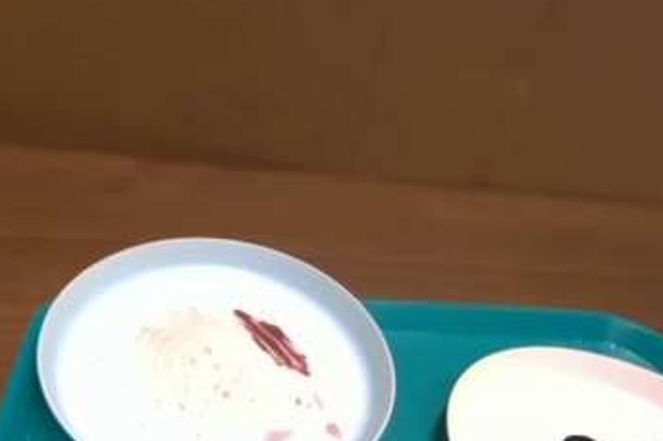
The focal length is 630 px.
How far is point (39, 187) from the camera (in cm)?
51.1
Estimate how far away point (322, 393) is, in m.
0.333
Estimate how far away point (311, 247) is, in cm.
48.4
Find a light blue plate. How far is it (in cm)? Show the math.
Location: (212, 366)
Endpoints: (39, 370), (394, 370)
Size in pixels = 394 - 39 = 355 px
Real size ≈ 18.2 cm
Depth = focal length · real size / size in pixels = 630 · 18.2 / 355 = 32.3 cm
